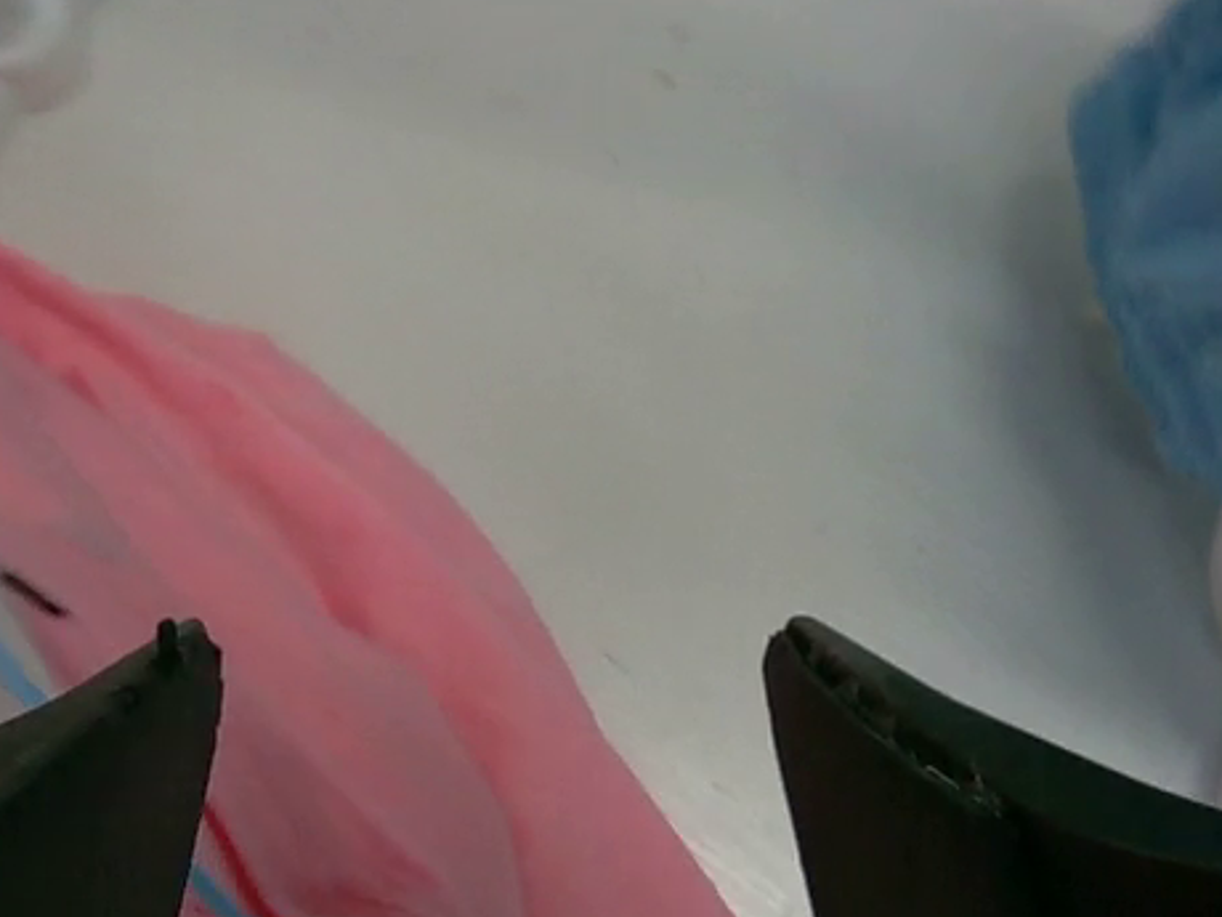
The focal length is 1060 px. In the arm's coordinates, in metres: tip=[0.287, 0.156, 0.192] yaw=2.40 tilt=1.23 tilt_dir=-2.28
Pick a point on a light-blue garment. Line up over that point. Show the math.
Light-blue garment: at (1210, 134)
Spot straight below the gripper: (519, 786)
Gap right in the picture ~ 0.191 m
Gap up in the picture ~ 0.154 m
Picture right, in the arm's axes = (cos(yaw), sin(yaw)) = (cos(2.40), sin(2.40)) = (-0.737, 0.675)
Picture up, in the arm's axes = (-sin(yaw), cos(yaw)) = (-0.675, -0.737)
Move = gap right * picture right + gap up * picture up = 0.191 * (-0.737, 0.675) + 0.154 * (-0.675, -0.737) = (-0.245, 0.015) m
Goal = tip + move = (0.287, 0.156) + (-0.245, 0.015) = (0.042, 0.171) m
Length of the move = sqrt((-0.245)**2 + 0.015**2) = 0.245 m
Lined up to begin with (within 0.02 m)? 0.245 >= 0.02, so no
